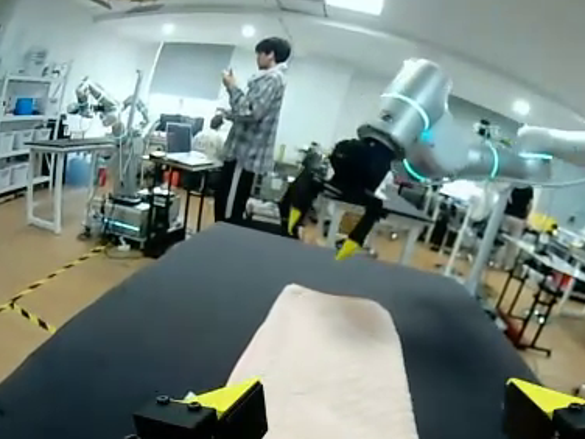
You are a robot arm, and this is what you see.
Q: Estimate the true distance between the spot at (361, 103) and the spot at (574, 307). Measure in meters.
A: 3.58
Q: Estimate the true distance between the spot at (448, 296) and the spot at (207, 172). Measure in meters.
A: 1.77
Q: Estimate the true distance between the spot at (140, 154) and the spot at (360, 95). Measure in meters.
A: 2.47
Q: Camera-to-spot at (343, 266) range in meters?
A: 0.72
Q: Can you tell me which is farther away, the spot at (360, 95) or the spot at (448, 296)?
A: spot at (360, 95)
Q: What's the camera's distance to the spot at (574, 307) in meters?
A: 2.73
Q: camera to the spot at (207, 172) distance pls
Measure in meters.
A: 2.10
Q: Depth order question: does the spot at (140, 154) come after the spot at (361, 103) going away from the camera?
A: No.
